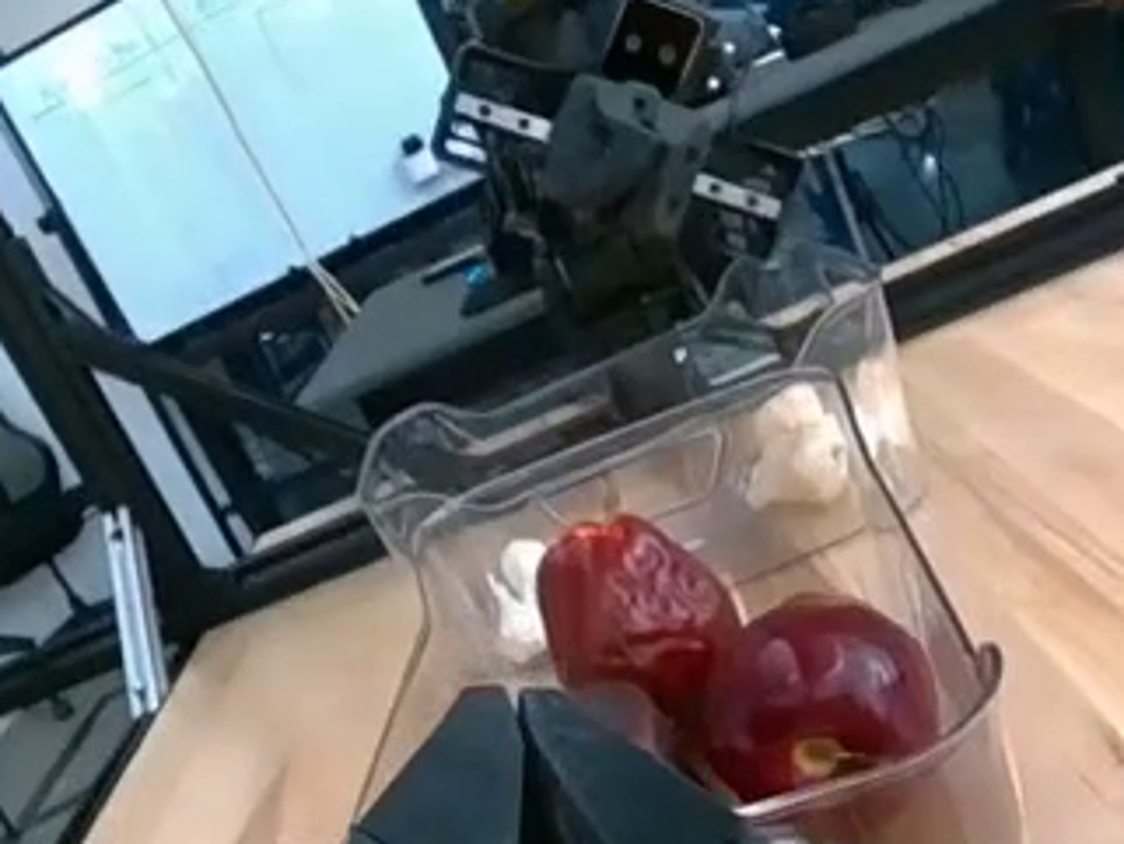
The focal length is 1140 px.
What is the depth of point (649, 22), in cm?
55.7
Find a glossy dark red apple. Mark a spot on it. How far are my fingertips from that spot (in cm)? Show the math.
Where the fingertips would meet: at (534, 734), depth ≈ 10.9 cm
Glossy dark red apple: at (817, 691), depth ≈ 31.7 cm
Ahead = object depth - fingertip depth = 31.7 - 10.9 = 20.8 cm
Right of the fingertips ≈ 9.9 cm
Down from the fingertips ≈ 2.4 cm
Straight-line distance = sqrt(ahead^2 + right^2 + down^2) = sqrt(20.8^2 + 9.9^2 + 2.4^2) = 23.2 cm
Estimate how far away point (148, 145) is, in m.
3.220
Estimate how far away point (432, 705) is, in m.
0.549
